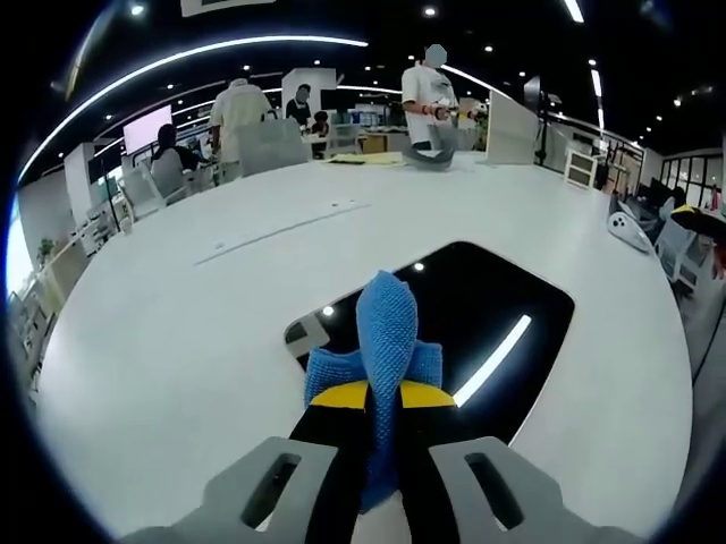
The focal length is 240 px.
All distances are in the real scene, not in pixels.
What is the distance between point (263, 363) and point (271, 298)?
0.070 meters

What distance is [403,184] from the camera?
0.510m

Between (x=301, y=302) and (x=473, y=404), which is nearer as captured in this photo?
(x=473, y=404)

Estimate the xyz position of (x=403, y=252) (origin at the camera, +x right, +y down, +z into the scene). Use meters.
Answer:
(0.030, -0.029, 0.262)

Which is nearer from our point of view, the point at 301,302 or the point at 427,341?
the point at 427,341

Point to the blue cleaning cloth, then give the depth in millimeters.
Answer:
[386, 340], 109 millimeters

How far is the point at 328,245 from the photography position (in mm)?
277

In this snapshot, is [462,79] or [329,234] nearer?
[329,234]

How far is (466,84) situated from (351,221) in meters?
6.561

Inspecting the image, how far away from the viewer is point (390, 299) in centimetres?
12.3

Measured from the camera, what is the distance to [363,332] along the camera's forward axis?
0.382ft

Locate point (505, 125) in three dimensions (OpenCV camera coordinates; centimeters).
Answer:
(60.6, -71.9, 83.7)

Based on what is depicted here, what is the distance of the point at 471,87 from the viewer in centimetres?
426.8

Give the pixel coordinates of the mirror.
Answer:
(488, 323)

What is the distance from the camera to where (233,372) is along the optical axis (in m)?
0.137

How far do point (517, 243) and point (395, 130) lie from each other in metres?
4.699

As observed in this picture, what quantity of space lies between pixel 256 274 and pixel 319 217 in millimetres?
154

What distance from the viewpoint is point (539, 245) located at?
0.927ft

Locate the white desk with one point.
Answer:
(170,329)

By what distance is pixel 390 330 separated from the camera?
0.368ft
